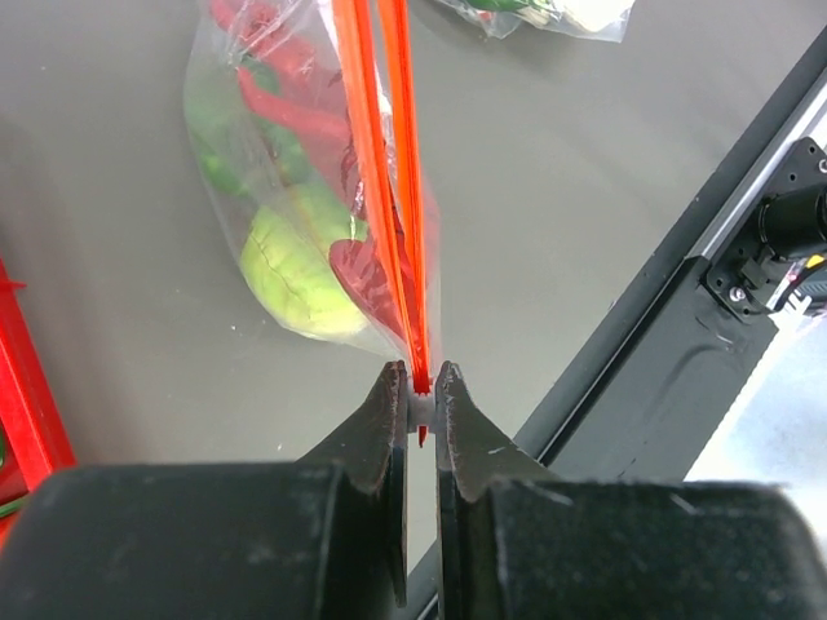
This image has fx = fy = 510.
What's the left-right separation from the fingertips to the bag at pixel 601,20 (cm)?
13.0 cm to the right

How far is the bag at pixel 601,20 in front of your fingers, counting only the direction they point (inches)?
around 12.7 in

